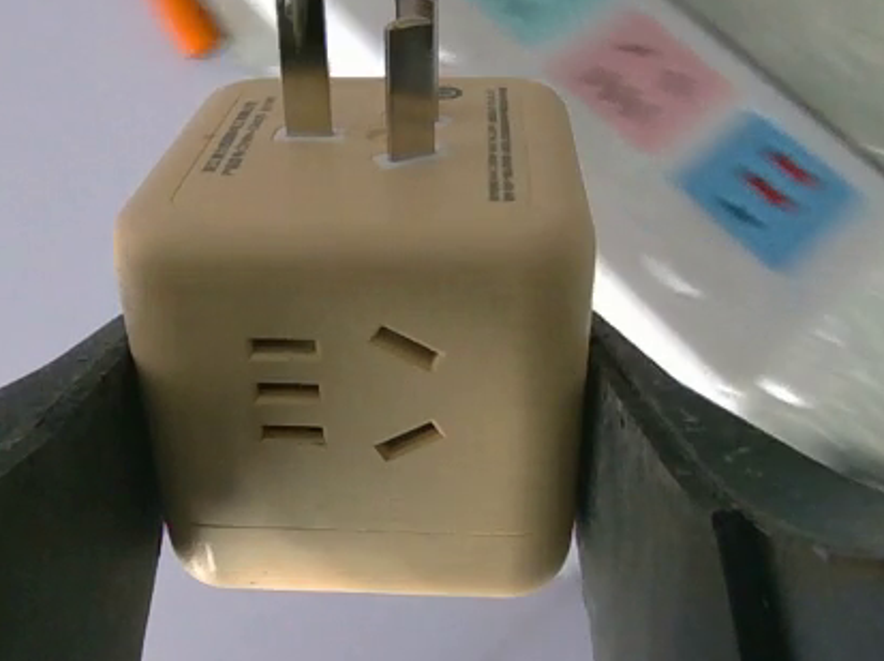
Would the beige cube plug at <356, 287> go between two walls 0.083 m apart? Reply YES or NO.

YES

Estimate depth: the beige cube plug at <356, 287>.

10.4 cm

